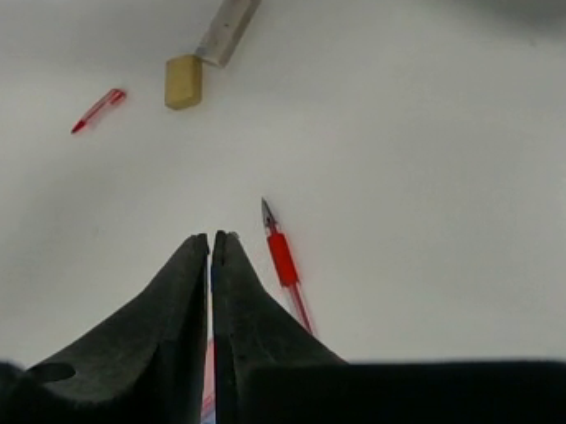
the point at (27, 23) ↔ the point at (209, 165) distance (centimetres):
24.4
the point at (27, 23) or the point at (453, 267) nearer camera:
point at (453, 267)
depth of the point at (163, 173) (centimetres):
42.0
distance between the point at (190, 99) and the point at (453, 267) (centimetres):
19.5
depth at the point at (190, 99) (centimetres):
41.4
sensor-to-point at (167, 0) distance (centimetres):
45.8
